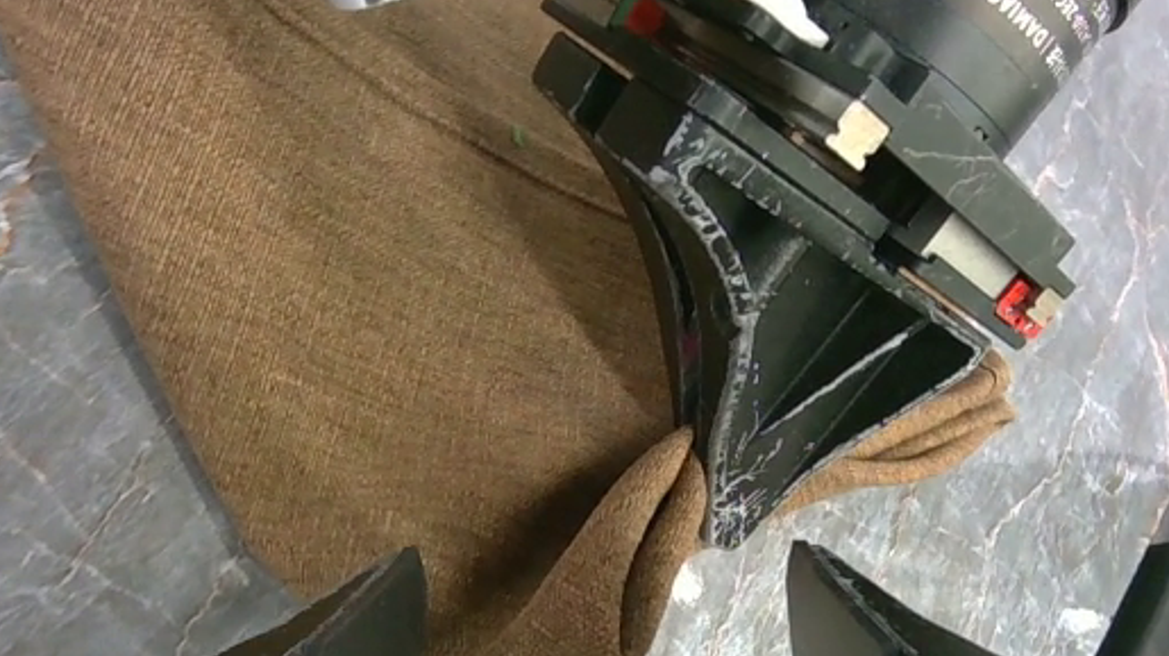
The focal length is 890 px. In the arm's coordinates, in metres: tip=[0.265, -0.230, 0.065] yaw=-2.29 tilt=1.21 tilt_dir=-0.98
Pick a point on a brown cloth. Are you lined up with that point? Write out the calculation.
Brown cloth: pixel (366, 250)
Going straight down, the gripper lands at: (470, 597)
Offset right in the picture ≈ -0.029 m
Offset up in the picture ≈ 0.074 m
Picture right, in the arm's axes = (cos(yaw), sin(yaw)) = (cos(-2.29), sin(-2.29)) = (-0.659, -0.752)
Picture up, in the arm's axes = (-sin(yaw), cos(yaw)) = (0.752, -0.659)
Move = offset right × picture right + offset up × picture up = -0.029 × (-0.659, -0.752) + 0.074 × (0.752, -0.659) = (0.075, -0.027) m
Goal = tip + move = (0.265, -0.230) + (0.075, -0.027) = (0.340, -0.257) m
Length of the move = √(0.075² + (-0.027)²) = 0.080 m
Lined up (within 0.02 m)? 0.080 ≥ 0.02, so no
